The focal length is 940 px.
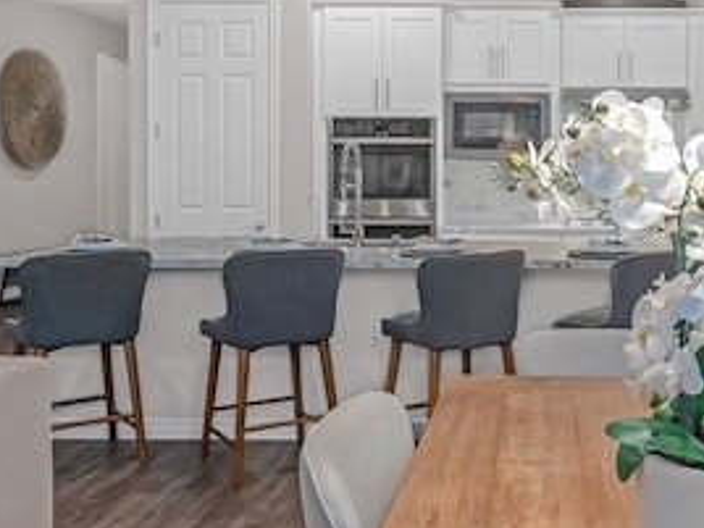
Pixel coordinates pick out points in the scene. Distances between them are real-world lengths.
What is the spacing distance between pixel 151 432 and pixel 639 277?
2.46 meters

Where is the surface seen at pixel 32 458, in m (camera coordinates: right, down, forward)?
(-0.76, 0.47, 2.54)

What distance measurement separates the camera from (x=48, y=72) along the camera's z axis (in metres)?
9.69

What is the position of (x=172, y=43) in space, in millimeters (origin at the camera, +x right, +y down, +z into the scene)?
(-1106, -1411, 6251)

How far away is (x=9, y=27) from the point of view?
29.8 feet

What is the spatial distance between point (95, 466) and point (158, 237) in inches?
86.8

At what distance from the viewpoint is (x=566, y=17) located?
614 centimetres

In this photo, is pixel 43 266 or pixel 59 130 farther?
pixel 59 130

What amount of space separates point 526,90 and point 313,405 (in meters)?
2.88

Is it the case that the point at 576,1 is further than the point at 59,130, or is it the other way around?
the point at 59,130

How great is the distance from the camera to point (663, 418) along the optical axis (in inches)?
42.8

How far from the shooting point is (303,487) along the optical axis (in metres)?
1.43

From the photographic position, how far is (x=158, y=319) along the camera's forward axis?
4528mm

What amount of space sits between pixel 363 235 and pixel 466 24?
1.58 meters

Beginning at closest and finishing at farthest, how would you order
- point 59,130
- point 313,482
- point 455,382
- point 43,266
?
point 313,482
point 455,382
point 43,266
point 59,130

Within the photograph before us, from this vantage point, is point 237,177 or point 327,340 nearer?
point 327,340

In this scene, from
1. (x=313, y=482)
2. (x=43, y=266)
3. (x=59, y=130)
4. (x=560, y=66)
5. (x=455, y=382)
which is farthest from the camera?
(x=59, y=130)

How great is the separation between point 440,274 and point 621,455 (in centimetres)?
254

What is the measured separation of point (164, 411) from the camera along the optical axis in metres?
4.63

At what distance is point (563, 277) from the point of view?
4159 millimetres

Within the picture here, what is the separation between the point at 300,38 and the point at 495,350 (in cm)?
289

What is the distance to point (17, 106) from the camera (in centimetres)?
921

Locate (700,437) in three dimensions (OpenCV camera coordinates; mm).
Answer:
(417, 210, 1082)
